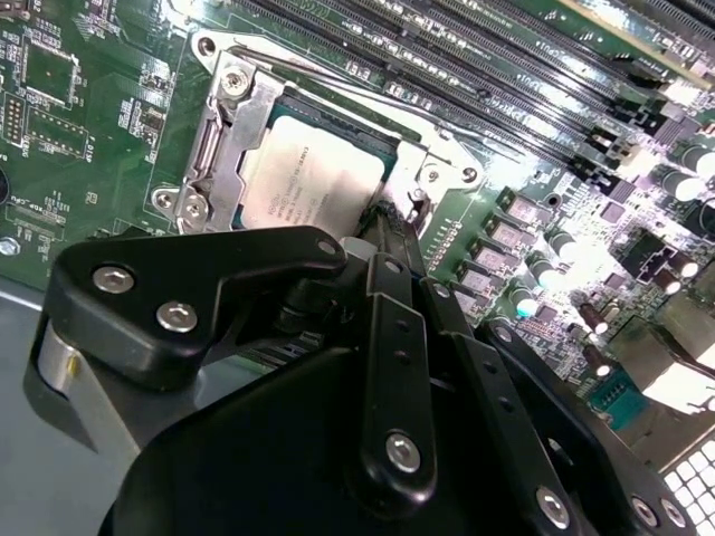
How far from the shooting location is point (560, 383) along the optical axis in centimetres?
11.2

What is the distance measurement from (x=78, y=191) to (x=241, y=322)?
106 mm

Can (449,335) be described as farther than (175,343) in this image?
Yes

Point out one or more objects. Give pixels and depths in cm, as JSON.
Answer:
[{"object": "cpu", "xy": [312, 184], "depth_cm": 14.9}, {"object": "motherboard", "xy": [99, 145], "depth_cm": 15.4}]

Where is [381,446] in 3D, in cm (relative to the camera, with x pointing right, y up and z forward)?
(0.4, -2.6, 6.4)

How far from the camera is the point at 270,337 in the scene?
0.358 feet

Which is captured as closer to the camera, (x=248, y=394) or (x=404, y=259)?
(x=248, y=394)

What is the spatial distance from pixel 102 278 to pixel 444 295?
87mm

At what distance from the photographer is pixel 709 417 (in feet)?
0.524

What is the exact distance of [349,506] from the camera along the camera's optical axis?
6.2 centimetres

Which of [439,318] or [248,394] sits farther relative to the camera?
[439,318]

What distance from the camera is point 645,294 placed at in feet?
0.570

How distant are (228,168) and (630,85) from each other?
13.1cm

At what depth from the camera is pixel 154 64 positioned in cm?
14.1

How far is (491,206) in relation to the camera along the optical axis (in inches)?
6.26

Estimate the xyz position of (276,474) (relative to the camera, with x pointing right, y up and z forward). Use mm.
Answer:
(-11, -29, 62)

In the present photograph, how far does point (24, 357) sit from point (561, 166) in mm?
205

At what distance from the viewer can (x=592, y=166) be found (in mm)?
142
